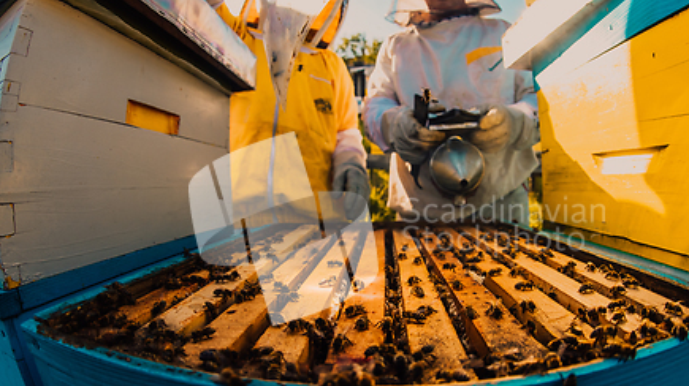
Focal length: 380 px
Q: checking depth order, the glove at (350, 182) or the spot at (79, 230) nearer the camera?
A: The spot at (79, 230)
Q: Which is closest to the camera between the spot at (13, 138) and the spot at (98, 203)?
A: The spot at (13, 138)
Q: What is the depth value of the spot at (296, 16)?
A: 63.1 cm
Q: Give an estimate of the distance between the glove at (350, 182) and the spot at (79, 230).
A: 77.7 cm
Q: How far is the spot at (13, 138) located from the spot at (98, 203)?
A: 11.2 cm
